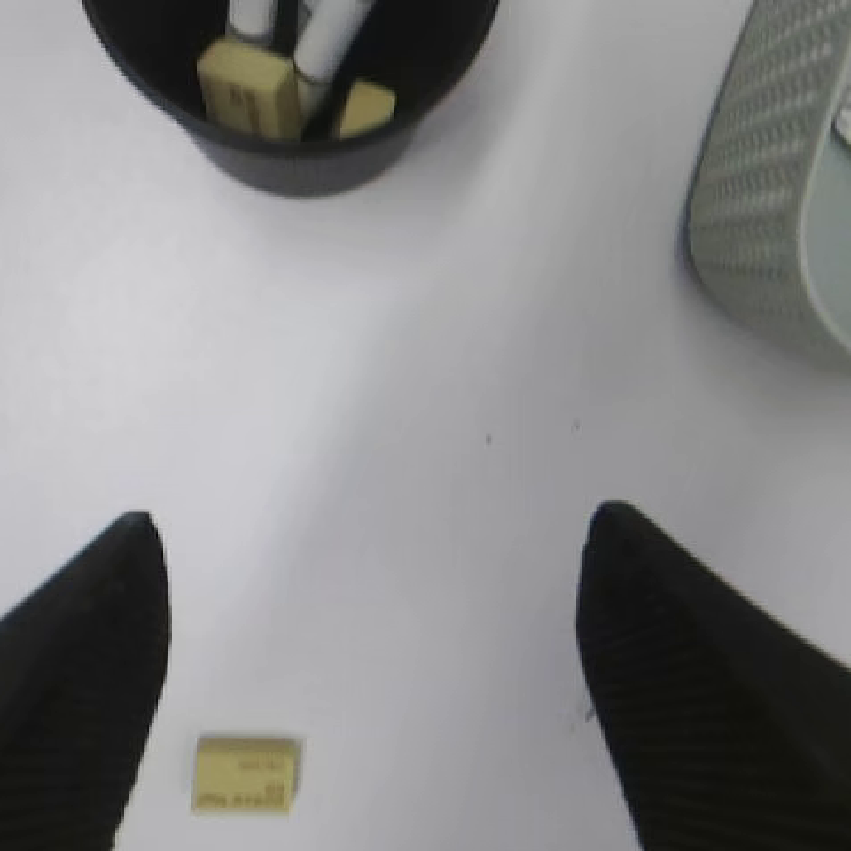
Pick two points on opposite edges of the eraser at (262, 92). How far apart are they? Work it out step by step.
Actual span ≈ 2.5 cm
Endpoints: (198, 74), (298, 103)
Span in the image = √((298 − 198)² + (103 − 74)²) = 104 px
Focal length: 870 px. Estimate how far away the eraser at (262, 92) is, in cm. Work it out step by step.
Depth = focal length × actual span / span in the image = 870 × 2.5 / 104 = 20.9 cm
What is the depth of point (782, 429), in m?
0.290
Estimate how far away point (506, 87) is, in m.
0.265
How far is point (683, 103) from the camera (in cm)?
27.0
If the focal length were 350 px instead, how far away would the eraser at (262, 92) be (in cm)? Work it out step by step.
Depth = focal length × actual span / span in the image = 350 × 2.5 / 104 = 8.4 cm
